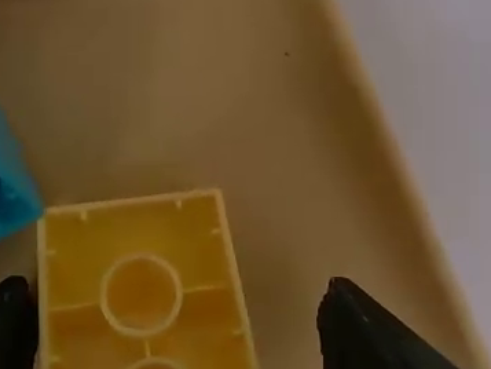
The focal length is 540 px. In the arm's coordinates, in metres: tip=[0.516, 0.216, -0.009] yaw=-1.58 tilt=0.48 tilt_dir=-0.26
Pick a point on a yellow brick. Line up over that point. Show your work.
Yellow brick: pixel (143, 289)
Where the gripper would land: (175, 307)
Offset right in the image: about -0.006 m
Offset up in the image: about 0.005 m
Image right, in the arm's axes = (cos(yaw), sin(yaw)) = (cos(-1.58), sin(-1.58)) = (-0.009, -1.000)
Image up, in the arm's axes = (-sin(yaw), cos(yaw)) = (1.000, -0.009)
Move = offset right * image right + offset up * image up = -0.006 * (-0.009, -1.000) + 0.005 * (1.000, -0.009) = (0.005, 0.006) m
New position = tip + move = (0.516, 0.216) + (0.005, 0.006) = (0.521, 0.222) m
Length of the move = sqrt(0.005^2 + 0.006^2) = 0.008 m
Lined up before the move (within 0.02 m)? 0.008 < 0.02, so yes
